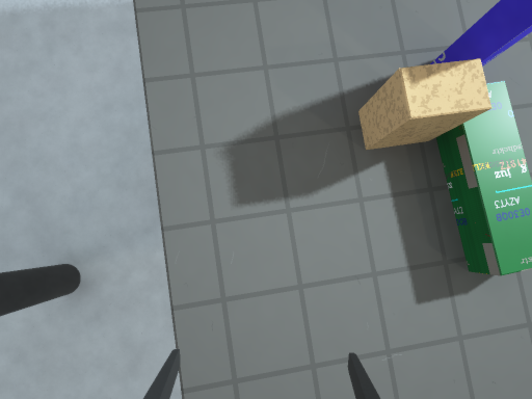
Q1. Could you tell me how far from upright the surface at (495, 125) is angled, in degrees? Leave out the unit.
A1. 90

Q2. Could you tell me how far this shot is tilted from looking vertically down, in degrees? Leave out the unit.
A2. 8

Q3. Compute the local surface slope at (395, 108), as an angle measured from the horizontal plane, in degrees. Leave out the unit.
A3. 90

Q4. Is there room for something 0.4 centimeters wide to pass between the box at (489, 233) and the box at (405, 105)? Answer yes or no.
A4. yes

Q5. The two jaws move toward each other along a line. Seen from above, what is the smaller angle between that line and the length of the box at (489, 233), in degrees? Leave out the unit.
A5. 78

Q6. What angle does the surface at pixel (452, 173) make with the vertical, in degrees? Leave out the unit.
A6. 0

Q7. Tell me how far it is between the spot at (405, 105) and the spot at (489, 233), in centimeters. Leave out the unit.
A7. 10.9

